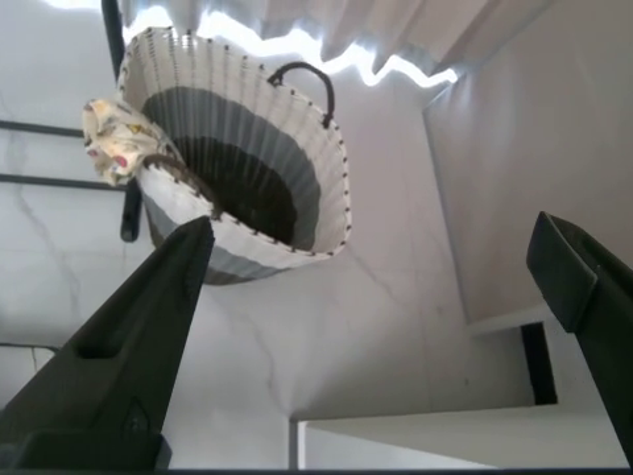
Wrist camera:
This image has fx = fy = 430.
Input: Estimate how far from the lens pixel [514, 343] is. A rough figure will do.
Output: 4 feet.
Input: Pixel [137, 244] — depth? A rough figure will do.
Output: 4 feet.
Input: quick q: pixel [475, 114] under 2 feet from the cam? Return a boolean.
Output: False
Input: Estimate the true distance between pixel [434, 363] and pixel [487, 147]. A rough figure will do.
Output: 2 feet.
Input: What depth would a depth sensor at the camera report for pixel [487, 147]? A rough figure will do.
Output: 4 feet.
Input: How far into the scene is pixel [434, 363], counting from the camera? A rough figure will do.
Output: 4 feet.
